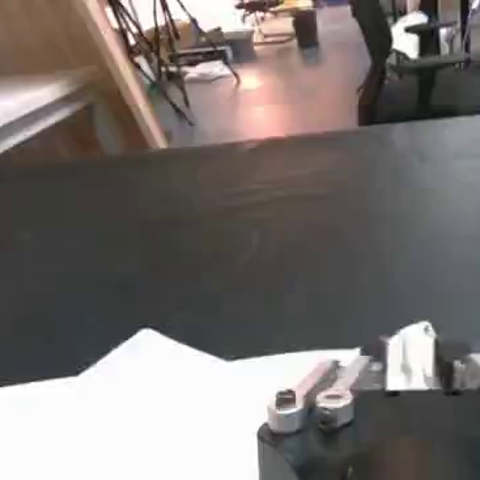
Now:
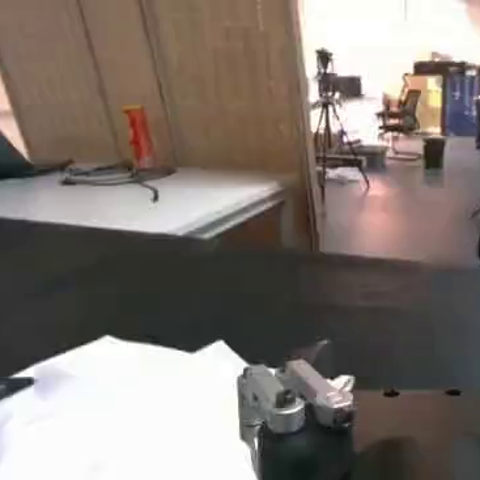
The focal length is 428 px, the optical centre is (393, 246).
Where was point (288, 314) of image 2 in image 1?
[24, 250]
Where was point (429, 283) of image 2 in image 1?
[244, 161]
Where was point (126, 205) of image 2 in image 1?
out of view
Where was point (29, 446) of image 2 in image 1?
out of view
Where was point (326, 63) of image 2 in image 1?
out of view
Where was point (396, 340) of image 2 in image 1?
[181, 250]
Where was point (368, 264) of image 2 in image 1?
[164, 156]
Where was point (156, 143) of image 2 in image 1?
out of view
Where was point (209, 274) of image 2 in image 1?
out of view
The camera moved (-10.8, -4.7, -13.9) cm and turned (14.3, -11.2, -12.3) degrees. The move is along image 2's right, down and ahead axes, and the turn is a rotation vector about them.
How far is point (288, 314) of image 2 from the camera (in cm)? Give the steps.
In image 1: (24, 250)
Lens distortion: too large to triangulate
Depth ≈ 54.4 cm
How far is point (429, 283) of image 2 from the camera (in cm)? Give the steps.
In image 1: (244, 161)
Lens distortion: small
With the camera's turn undone = (244, 161) rotated by (-14.3, 11.2, 12.3) degrees = (344, 251)
Shift in x = 344 - 429 = -85 px
Pixels from centre = 344 - 393 = -49 px
Depth = (focal length * move right - pixels from centre * move ahead) / shift = (428 * (-10.8) - (-49) * (-13.9)) / (-85) = (-4622.4 - 681.1) / (-85) = -5303.5 / (-85) = 62.4 cm
